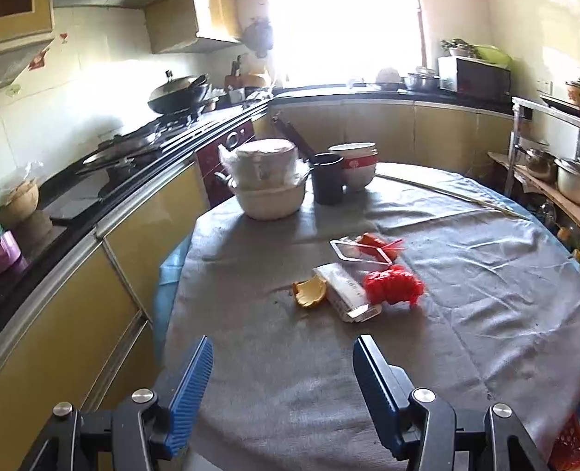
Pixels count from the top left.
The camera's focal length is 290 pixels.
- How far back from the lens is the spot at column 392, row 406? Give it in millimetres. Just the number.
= 69
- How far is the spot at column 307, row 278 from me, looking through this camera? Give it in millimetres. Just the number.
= 447
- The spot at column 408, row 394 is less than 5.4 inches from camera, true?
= Yes
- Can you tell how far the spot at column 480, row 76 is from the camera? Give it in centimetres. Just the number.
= 131.1
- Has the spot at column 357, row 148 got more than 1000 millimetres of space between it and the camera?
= No
